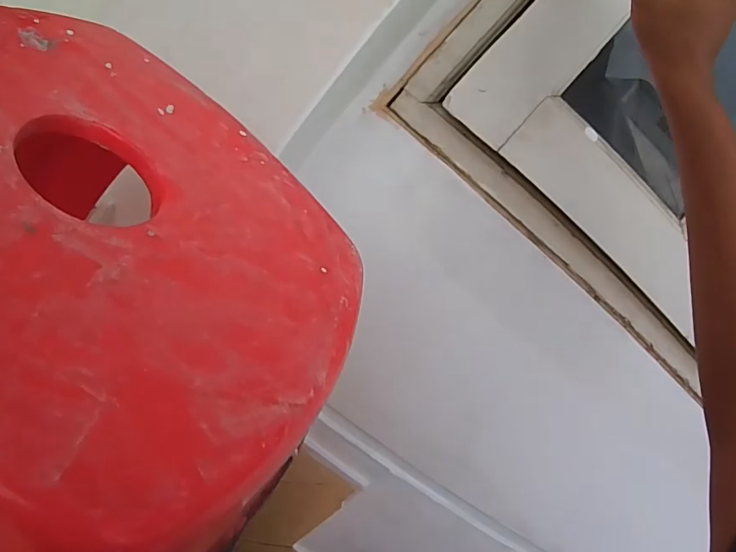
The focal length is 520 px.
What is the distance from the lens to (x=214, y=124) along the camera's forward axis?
10.20 inches

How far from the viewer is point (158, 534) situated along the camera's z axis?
9.6 centimetres

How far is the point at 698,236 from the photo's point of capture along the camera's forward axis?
0.959 feet

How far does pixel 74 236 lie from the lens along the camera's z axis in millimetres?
146

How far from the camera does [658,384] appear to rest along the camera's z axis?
0.564 metres

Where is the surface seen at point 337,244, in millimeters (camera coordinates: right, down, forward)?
(-15, -15, 253)

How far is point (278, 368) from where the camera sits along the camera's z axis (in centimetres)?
16.1

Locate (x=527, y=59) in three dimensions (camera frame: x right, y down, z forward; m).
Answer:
(0.146, -0.200, 0.437)

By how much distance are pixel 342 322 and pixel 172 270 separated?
2.83 inches

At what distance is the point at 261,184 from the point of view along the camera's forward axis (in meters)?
0.249

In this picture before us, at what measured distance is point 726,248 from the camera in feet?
0.869

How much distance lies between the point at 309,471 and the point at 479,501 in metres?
0.238

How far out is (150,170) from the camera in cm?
20.5

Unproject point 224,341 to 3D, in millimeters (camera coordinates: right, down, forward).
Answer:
(-44, 20, 155)
